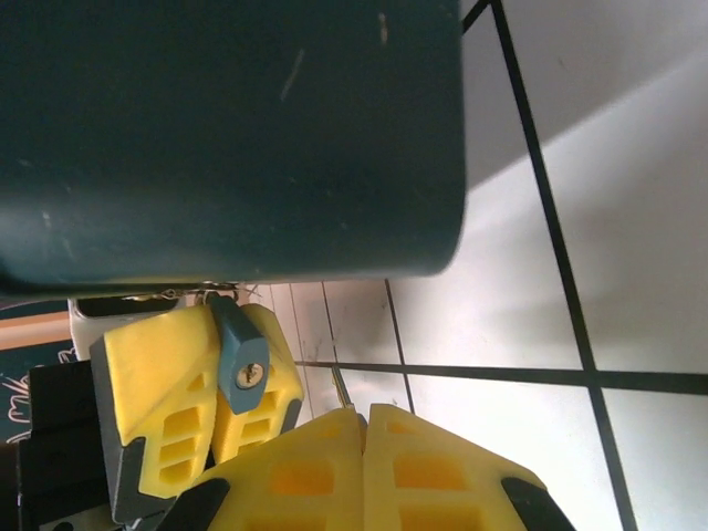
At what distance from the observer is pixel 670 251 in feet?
0.261

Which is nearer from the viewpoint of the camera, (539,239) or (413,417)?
(413,417)

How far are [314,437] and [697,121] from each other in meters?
0.085

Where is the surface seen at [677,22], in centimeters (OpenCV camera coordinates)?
(5.5, -4.2, 7.4)

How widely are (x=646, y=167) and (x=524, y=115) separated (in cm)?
3.5

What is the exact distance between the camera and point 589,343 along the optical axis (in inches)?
3.91

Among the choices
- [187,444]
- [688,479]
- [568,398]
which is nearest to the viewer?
[688,479]

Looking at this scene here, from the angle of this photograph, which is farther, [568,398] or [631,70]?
[568,398]

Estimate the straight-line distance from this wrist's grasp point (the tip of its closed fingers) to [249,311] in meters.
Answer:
0.052

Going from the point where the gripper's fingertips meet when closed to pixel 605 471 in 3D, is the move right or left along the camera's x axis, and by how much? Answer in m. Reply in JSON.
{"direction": "right", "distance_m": 0.056}

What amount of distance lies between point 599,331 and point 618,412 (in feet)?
0.058

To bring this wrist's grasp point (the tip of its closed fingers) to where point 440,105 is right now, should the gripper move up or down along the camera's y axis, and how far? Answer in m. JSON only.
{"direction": "up", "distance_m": 0.055}

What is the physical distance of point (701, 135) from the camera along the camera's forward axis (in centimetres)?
7.3

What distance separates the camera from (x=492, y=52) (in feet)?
0.381

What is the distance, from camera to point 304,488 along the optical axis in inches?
2.76

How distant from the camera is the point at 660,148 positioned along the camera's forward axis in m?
0.079

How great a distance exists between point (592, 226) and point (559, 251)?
0.037 feet

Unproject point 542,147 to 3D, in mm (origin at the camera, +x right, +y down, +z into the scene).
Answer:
(46, -30, 105)

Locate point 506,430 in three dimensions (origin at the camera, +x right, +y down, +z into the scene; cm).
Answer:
(4.6, 4.8, 13.1)

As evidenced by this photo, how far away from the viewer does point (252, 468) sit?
0.066 m

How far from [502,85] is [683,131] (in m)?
0.049

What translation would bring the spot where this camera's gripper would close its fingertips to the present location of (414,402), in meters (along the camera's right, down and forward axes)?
(0.024, 0.022, 0.094)

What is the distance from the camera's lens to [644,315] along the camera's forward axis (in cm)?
8.6

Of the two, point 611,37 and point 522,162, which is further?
point 522,162

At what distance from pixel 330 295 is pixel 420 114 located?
229mm

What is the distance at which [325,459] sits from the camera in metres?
0.069

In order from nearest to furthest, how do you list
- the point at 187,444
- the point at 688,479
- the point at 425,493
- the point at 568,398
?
the point at 425,493 < the point at 688,479 < the point at 568,398 < the point at 187,444
